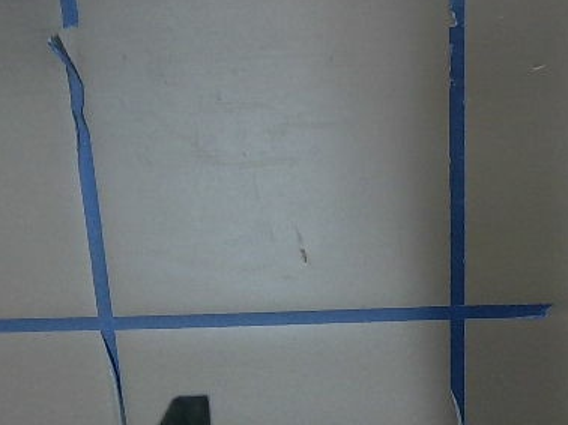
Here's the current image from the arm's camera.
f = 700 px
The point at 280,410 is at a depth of 0.51m.
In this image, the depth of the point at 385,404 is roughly 0.50m.
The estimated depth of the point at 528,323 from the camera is 0.47m.
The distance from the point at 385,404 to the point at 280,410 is 0.07m.
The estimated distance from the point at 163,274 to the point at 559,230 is 0.27m.
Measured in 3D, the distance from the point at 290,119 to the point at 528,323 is 0.21m.
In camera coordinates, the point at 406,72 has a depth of 0.43m.
